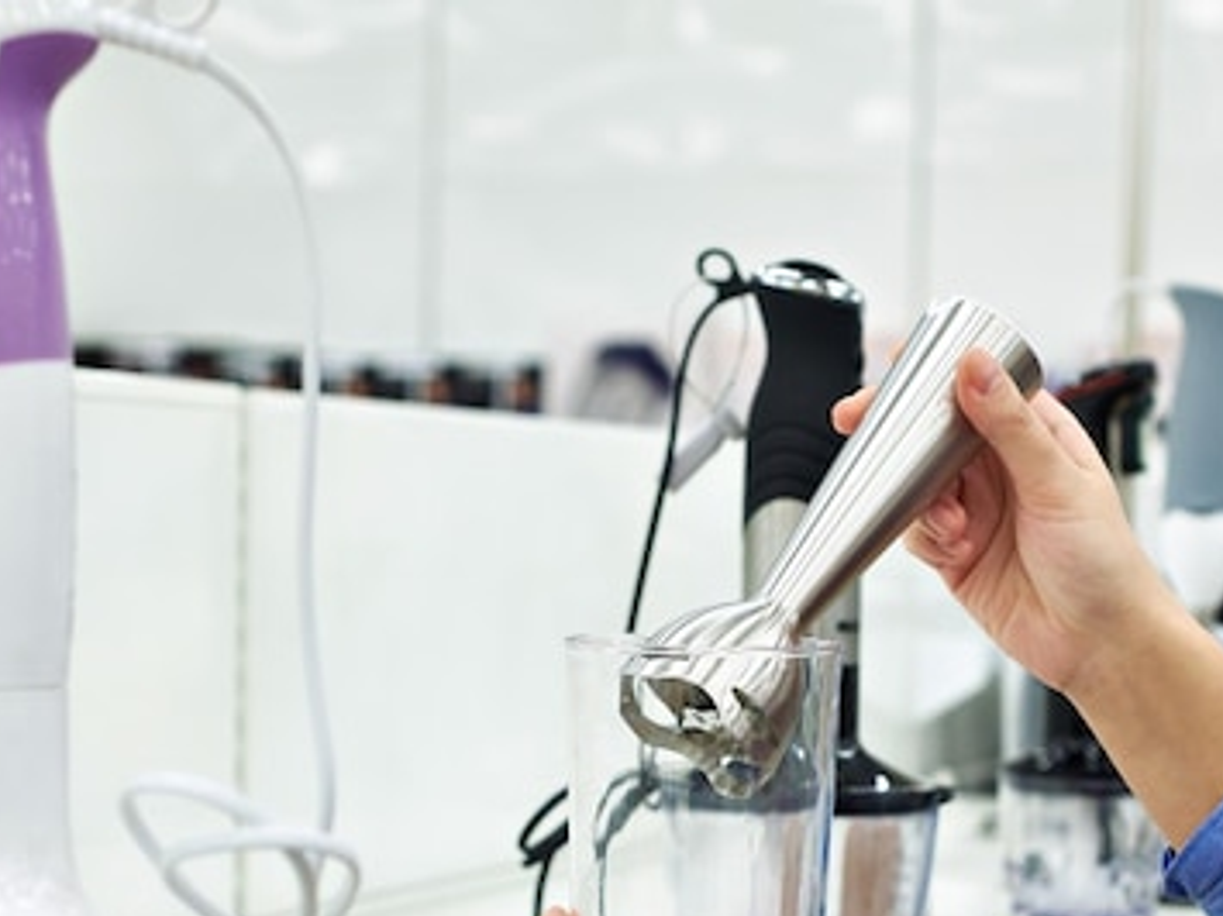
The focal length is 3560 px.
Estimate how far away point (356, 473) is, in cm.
184.9
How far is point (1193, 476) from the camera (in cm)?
210.0
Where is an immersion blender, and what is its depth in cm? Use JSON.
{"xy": [862, 779], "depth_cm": 166.1}
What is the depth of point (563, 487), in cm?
203.1
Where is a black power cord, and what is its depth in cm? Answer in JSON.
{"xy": [546, 817], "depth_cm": 184.5}
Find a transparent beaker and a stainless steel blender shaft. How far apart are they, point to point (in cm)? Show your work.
Transparent beaker: pixel (697, 831), depth ≈ 144.3 cm
Stainless steel blender shaft: pixel (831, 545), depth ≈ 134.3 cm
Gap in the image plane ≈ 12.2 cm
Depth gap = 144.3 − 134.3 = 10.0 cm
Straight-line distance = √(gap in the image plane² + depth gap²) = √(12.2² + 10.0²) = 15.8 cm
